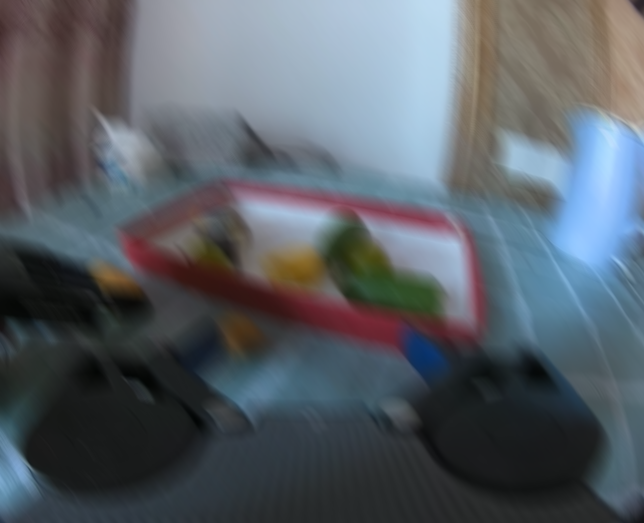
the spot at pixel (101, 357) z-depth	7 cm.
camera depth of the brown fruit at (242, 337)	17 cm.
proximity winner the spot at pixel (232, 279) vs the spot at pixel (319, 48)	The spot at pixel (232, 279).
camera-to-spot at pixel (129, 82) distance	94 cm.
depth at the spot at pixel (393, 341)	18 cm.
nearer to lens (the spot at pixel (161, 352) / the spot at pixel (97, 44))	The spot at pixel (161, 352).
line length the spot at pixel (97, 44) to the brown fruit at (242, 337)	133 cm.
